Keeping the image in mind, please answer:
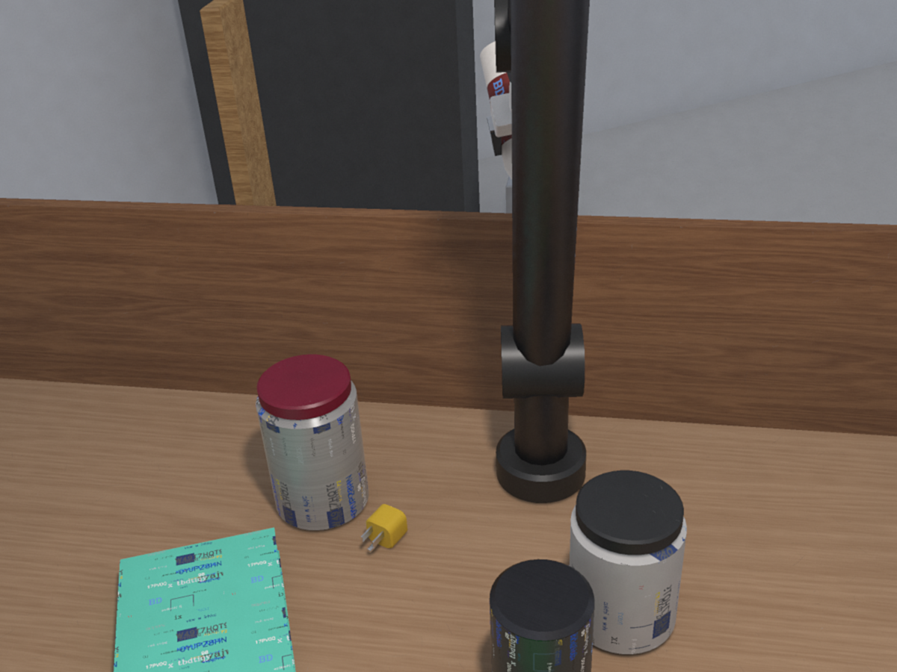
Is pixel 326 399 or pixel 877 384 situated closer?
pixel 326 399

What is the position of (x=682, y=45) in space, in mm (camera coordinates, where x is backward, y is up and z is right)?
(-3904, 1191, 958)

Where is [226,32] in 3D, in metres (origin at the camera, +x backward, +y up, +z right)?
(-1.932, 0.617, -0.450)

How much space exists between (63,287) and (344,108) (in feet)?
5.441

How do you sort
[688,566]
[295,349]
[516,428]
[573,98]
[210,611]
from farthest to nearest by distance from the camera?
[295,349], [516,428], [688,566], [210,611], [573,98]

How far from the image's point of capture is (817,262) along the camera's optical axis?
3.452ft

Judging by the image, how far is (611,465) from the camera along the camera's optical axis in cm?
94.4

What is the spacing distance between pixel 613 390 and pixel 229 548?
54.9 centimetres

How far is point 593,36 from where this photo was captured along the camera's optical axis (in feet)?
12.131

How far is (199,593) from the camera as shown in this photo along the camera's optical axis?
792 mm

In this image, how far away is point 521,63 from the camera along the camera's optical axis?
2.058 ft

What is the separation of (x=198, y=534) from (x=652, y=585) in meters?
0.427

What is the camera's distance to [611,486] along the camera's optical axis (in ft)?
2.419

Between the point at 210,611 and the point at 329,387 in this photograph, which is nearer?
the point at 210,611

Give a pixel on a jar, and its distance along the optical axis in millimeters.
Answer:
[629,557], 696 millimeters

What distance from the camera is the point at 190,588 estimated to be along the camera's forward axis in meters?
0.798

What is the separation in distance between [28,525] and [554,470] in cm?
50.5

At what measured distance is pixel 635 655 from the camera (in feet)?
2.477
